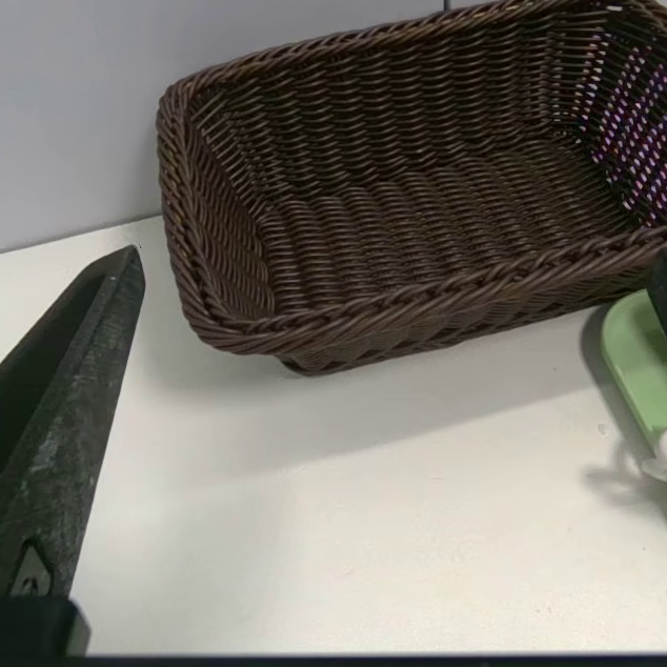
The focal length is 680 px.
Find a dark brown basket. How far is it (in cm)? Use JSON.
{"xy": [438, 173], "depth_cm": 45.9}
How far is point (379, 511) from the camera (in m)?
0.339
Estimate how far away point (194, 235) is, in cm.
33.2
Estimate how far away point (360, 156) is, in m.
0.451
